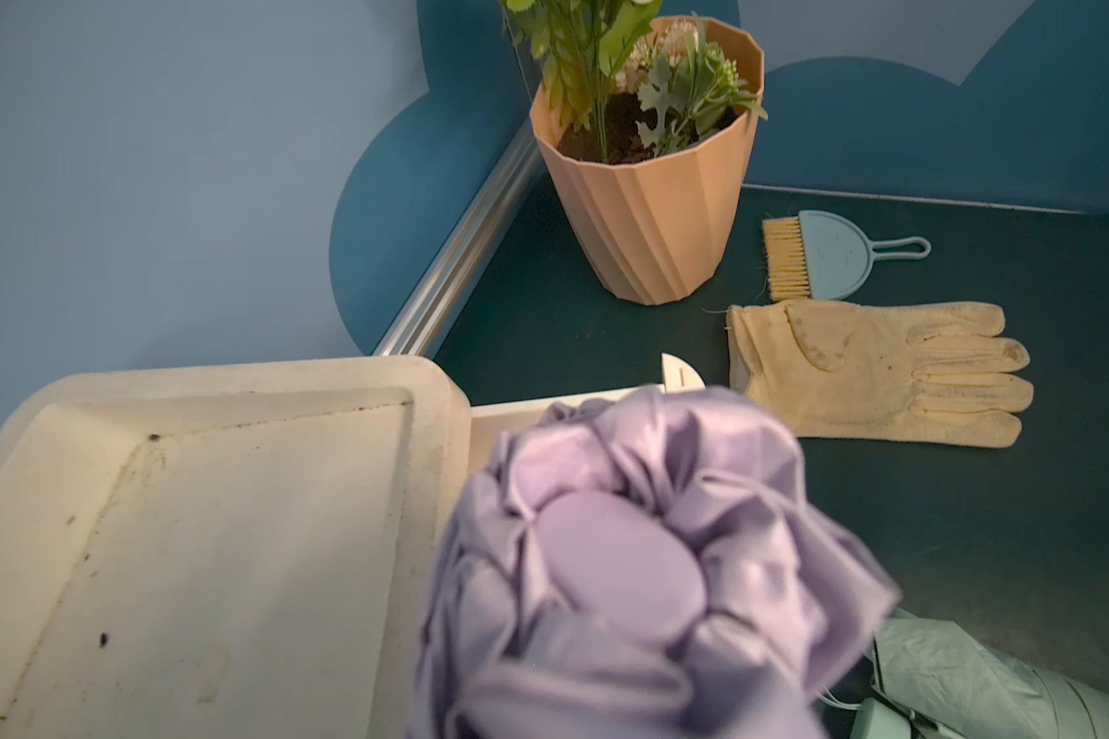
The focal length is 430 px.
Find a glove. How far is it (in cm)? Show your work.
Location: (873, 377)
Edge pixels: (878, 440), (880, 307)
Size in pixels = sqrt((880 - 878)^2 + (440 - 307)^2) = 133 px
True size ≈ 12.8 cm
Distance from the camera = focal length * true size / size in pixels = 430 * 12.8 / 133 = 41.4 cm
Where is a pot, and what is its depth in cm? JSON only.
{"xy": [648, 217], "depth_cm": 35.9}
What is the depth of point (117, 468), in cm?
20.5
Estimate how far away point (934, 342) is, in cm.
39.4
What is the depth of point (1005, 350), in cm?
37.9
